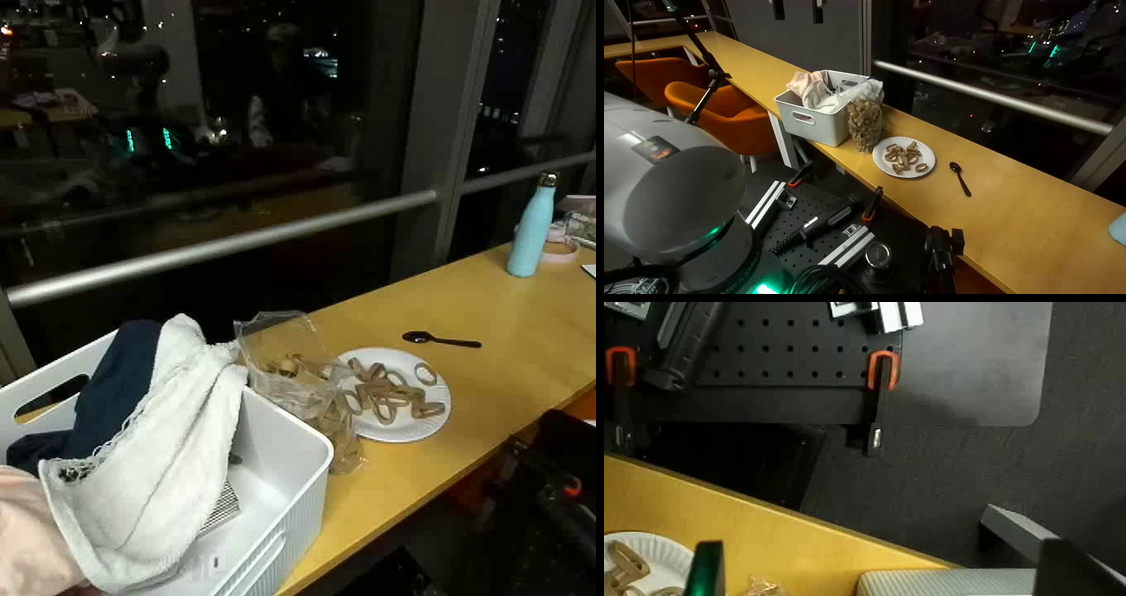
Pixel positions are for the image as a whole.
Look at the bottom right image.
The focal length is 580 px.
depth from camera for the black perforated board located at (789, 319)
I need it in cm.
59.7 cm.
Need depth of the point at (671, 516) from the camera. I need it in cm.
60.9 cm.
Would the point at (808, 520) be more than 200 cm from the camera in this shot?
Nope.
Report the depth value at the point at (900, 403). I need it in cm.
64.0 cm.
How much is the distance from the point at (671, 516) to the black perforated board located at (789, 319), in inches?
9.7 in.
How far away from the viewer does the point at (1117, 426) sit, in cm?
148.3 cm.
